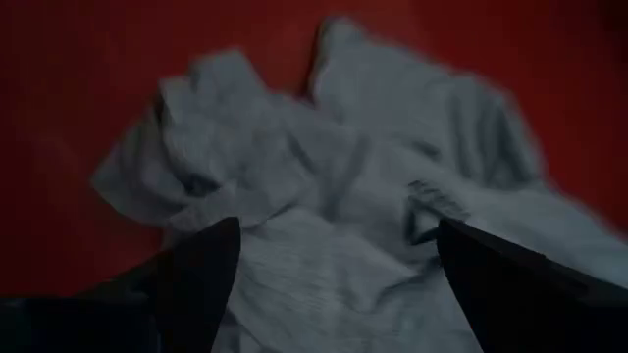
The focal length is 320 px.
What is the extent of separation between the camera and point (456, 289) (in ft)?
0.310

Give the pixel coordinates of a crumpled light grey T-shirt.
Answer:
[363, 205]

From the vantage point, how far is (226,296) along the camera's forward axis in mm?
93

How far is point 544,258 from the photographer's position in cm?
7.2

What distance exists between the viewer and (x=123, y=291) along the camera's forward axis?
0.198 feet

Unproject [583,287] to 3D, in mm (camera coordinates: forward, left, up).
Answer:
(60, -51, -21)

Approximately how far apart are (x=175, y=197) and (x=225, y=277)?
97mm

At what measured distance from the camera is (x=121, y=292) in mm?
60

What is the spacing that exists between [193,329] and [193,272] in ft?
0.046

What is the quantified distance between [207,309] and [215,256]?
0.013 meters

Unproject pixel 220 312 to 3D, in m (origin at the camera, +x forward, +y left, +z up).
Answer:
(0.089, 0.027, -0.038)

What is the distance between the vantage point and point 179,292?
0.068 metres

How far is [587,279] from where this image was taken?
6.3 cm

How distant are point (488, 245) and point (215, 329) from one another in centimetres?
7.5

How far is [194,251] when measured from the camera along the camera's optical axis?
0.079 meters
